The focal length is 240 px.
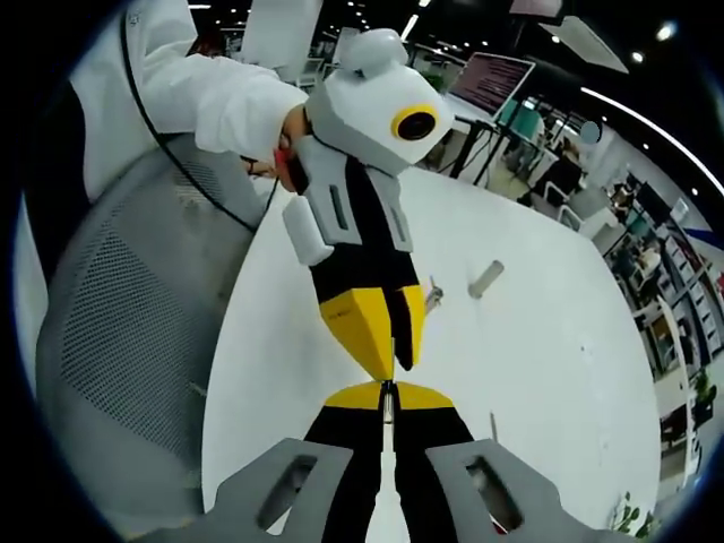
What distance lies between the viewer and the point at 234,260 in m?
0.284

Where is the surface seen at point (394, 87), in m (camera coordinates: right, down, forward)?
(0.008, -0.095, 0.093)

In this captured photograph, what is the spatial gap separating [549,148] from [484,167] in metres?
3.111

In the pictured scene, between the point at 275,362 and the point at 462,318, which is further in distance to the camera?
the point at 462,318

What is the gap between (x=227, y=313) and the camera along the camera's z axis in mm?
223

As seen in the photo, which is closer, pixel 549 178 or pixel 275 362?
pixel 275 362

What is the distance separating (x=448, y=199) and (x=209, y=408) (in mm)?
547

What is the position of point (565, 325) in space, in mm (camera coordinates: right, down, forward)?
(361, 93, 356)

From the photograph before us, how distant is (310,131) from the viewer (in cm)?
11.9

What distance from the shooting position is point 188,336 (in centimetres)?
19.2

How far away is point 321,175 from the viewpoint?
0.359ft

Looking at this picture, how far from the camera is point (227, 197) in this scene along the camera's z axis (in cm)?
25.8

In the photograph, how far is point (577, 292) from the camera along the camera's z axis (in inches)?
17.50

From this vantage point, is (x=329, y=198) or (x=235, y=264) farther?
(x=235, y=264)

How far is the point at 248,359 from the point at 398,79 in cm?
25.3

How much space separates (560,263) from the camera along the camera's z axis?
0.497 m

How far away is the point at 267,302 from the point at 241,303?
0.101ft
